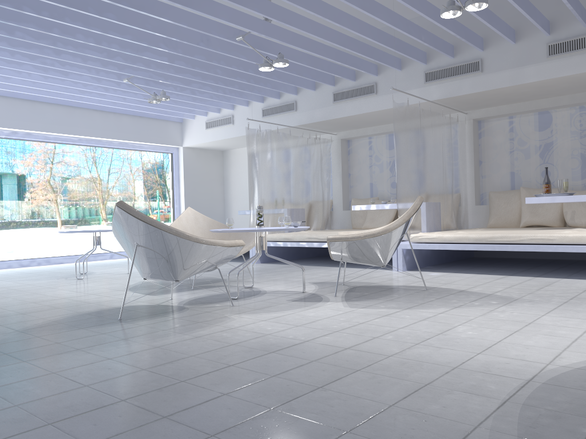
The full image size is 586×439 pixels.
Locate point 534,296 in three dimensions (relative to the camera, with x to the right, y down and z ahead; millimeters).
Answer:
(1721, 549, 3621)

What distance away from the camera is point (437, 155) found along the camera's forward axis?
626 centimetres

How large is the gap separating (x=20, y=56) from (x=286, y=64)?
9.81 feet

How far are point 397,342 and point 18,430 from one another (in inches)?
63.6

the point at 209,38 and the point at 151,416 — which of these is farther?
the point at 209,38

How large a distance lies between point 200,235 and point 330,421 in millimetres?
3795

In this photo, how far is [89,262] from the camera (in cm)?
811

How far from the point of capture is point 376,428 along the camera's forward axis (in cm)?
146

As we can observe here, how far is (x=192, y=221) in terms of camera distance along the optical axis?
17.0ft

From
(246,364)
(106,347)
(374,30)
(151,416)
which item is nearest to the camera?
(151,416)

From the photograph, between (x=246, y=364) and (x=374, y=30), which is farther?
(x=374, y=30)

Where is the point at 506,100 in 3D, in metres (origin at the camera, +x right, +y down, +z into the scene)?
(2.69, -1.49, 6.38)

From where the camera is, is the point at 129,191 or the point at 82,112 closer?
the point at 82,112

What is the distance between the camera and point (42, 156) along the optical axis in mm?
9285

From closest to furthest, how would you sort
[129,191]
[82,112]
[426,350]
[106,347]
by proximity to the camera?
1. [426,350]
2. [106,347]
3. [82,112]
4. [129,191]

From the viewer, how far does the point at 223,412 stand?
5.31 feet

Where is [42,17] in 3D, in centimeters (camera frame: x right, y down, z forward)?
(-222, -179, 449)

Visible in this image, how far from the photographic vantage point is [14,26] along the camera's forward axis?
4956 mm

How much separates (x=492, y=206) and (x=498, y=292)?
3093 mm

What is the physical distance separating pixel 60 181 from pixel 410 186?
686 centimetres

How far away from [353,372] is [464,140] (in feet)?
18.4

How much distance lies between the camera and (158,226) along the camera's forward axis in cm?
319

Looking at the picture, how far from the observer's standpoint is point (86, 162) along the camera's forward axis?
9.92 meters
